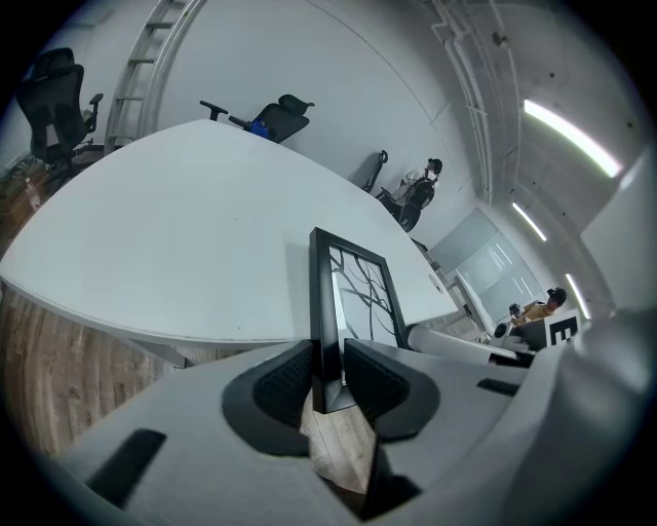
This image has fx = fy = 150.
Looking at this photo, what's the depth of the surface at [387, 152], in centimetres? around 206.1 centimetres
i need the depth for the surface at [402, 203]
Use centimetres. around 200.1 centimetres
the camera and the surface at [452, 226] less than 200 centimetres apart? no
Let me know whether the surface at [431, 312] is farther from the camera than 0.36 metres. no
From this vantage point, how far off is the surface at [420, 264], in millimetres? around 428 millimetres
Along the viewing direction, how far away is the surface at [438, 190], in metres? around 2.994 metres
